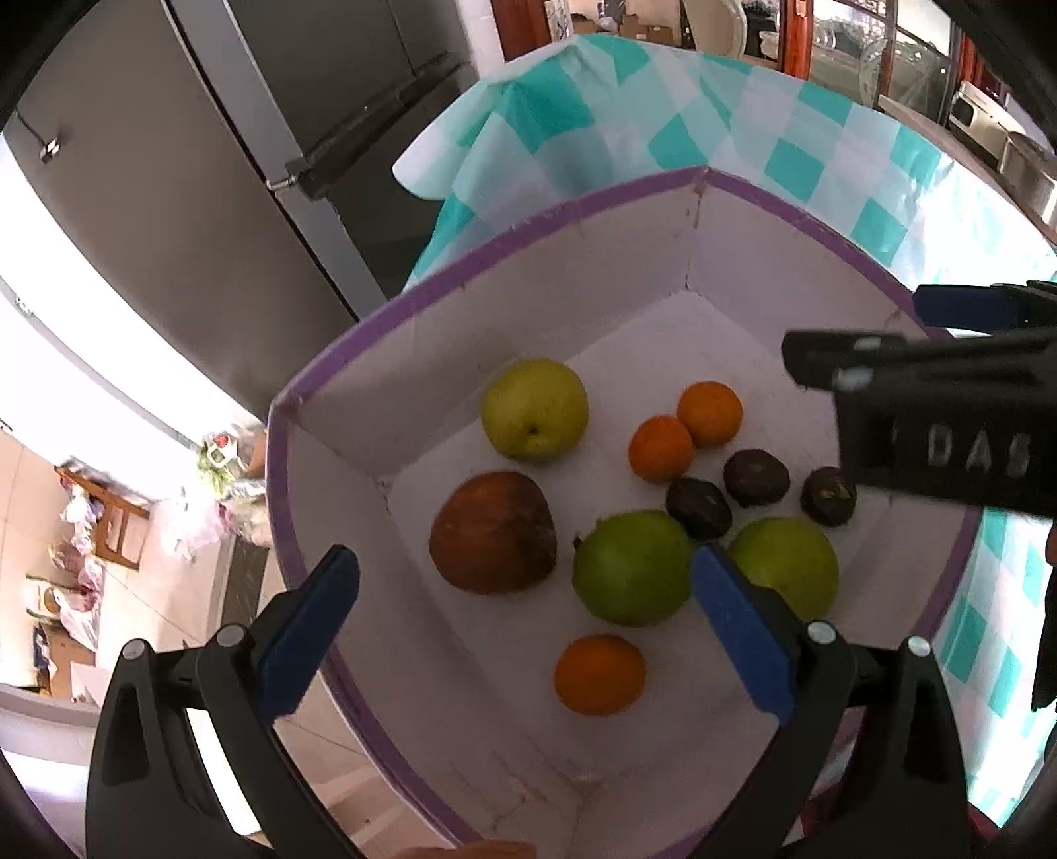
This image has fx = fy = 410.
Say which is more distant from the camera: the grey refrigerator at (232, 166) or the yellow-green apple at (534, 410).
The grey refrigerator.
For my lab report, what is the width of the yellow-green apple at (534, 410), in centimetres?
About 6.1 cm.
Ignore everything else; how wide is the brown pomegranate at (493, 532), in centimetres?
About 6.4 cm.
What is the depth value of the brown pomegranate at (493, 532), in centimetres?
About 18.3 cm.
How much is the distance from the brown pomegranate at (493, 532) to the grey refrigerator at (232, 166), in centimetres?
About 49.3 cm.
